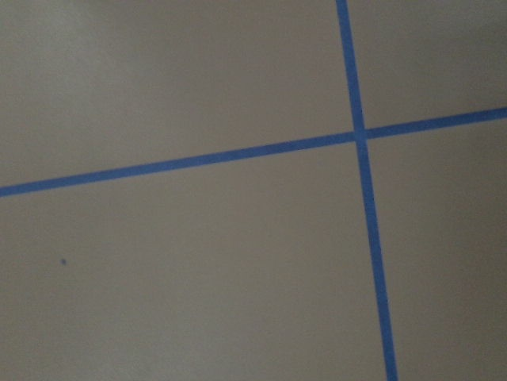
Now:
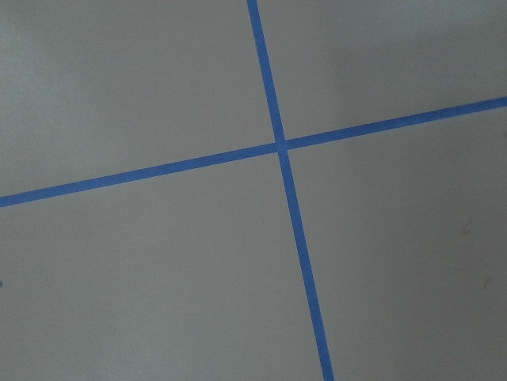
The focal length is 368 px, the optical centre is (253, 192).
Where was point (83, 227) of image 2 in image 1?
[149, 210]
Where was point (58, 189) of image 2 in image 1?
[125, 170]
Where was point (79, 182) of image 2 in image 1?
[147, 164]
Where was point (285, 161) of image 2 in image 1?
[363, 151]
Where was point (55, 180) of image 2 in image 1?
[122, 161]
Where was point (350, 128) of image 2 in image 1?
[436, 119]
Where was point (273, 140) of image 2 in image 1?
[352, 129]
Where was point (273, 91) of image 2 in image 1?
[353, 75]
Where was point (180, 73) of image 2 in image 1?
[254, 53]
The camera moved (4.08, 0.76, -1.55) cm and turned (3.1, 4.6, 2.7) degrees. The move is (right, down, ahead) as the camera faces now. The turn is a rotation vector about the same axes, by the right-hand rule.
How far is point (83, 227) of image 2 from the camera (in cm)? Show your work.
Match in image 1: (149, 210)
Lens distortion: small
With the camera's turn undone = (149, 210) rotated by (-3.1, -4.6, -2.7) degrees = (117, 237)
Shift in x = 117 - 83 = 34 px
Pixels from centre = 117 - 253 = -136 px
Depth = (focal length * move right - pixels from centre * move ahead) / shift = (368 * 4.08 - (-136) * (-1.55)) / 34 = (1501.44 - 210.8) / 34 = 1290.64 / 34 = 38.0 cm
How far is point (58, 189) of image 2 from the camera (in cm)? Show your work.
Match in image 1: (125, 170)
Lens distortion: small
With the camera's turn undone = (125, 170) rotated by (-3.1, -4.6, -2.7) degrees = (91, 197)
Shift in x = 91 - 58 = 33 px
Pixels from centre = 91 - 253 = -162 px
Depth = (focal length * move right - pixels from centre * move ahead) / shift = (368 * 4.08 - (-162) * (-1.55)) / 33 = (1501.44 - 251.1) / 33 = 1250.34 / 33 = 37.9 cm
